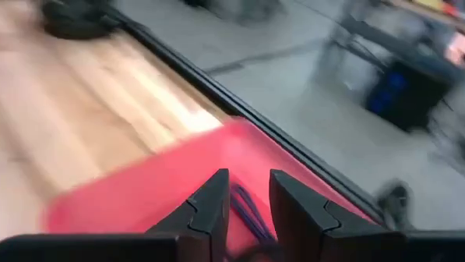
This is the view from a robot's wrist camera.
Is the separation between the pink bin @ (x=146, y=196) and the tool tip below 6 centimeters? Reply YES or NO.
NO
